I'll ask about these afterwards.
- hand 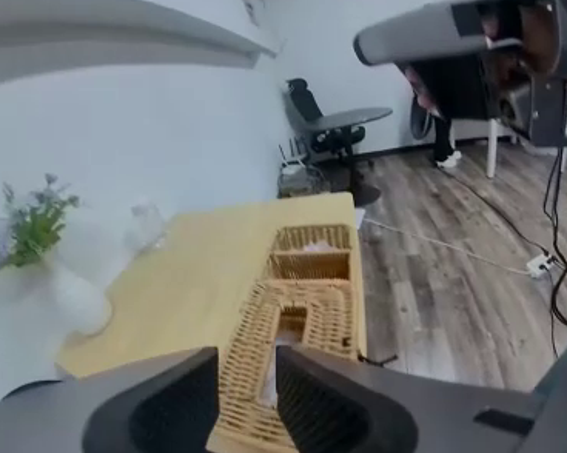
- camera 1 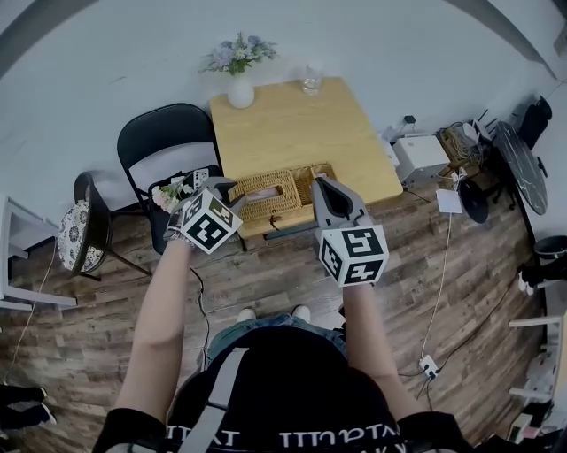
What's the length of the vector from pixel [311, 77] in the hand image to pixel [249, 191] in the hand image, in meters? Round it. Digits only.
1.9

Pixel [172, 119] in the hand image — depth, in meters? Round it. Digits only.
0.8

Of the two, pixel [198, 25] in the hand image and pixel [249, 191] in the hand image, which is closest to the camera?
pixel [198, 25] in the hand image

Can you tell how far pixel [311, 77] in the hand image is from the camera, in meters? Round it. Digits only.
2.5

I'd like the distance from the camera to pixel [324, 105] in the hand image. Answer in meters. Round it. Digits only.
2.6

